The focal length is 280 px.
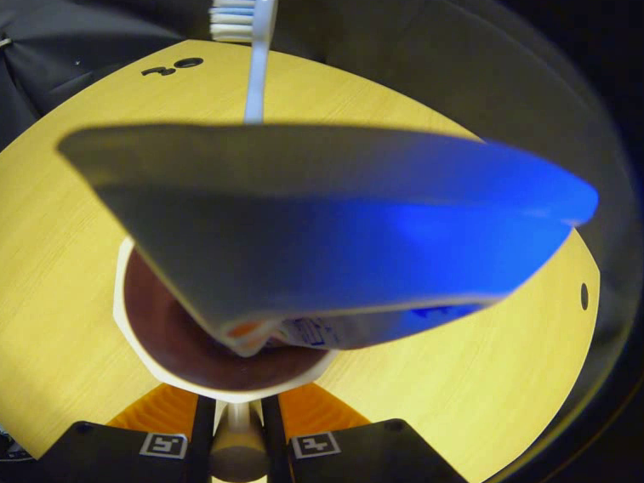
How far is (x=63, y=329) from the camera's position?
5.60 inches

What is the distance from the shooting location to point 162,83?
0.988ft

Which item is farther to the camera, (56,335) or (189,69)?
(189,69)

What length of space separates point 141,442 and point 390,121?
424 millimetres

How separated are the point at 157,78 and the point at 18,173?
10.81 inches

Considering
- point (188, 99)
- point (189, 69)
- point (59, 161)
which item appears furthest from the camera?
point (189, 69)

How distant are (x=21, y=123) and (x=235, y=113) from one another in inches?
27.59

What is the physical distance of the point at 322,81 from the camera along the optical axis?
36.6cm

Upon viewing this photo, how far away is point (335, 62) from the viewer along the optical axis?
39.3 cm

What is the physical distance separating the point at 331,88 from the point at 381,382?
42.1cm

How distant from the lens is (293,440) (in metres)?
0.067

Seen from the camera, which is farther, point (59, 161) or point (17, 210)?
point (59, 161)

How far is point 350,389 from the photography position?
192mm

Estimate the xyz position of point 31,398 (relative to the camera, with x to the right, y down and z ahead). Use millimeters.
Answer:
(-243, 173, 97)

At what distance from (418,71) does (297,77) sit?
19.9cm

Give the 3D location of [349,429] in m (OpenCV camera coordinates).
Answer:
(0.016, 0.071, 0.073)

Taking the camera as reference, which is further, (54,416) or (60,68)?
(60,68)

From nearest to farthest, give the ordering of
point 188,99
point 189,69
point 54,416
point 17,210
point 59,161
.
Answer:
point 54,416 < point 17,210 < point 59,161 < point 188,99 < point 189,69

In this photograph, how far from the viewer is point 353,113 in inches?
13.25

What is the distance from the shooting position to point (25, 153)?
194mm

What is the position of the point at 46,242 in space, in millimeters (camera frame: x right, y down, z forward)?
(-262, 0, 166)

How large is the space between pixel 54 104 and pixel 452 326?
0.991 metres

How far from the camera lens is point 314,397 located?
102 mm
